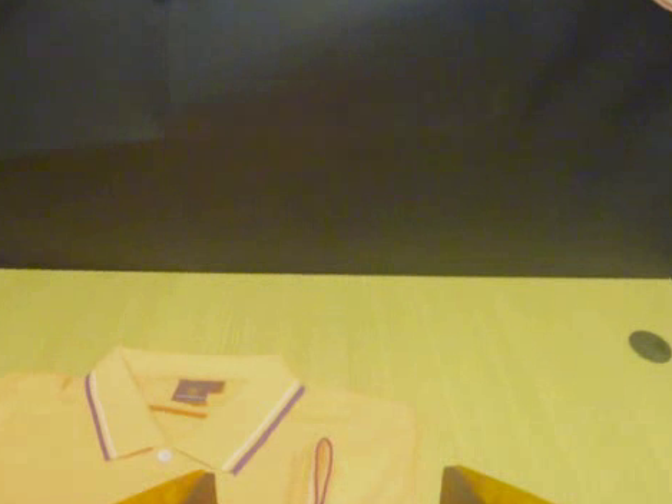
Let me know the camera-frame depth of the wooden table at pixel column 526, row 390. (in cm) The depth is 34.8 cm.
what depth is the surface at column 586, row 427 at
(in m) Roughly 0.304 m.
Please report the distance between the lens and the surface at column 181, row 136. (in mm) 410 mm, roughly.
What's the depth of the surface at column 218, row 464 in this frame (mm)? The surface at column 218, row 464 sits about 270 mm away.
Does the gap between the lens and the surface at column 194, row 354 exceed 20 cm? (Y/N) Y
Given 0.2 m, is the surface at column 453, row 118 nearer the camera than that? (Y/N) N
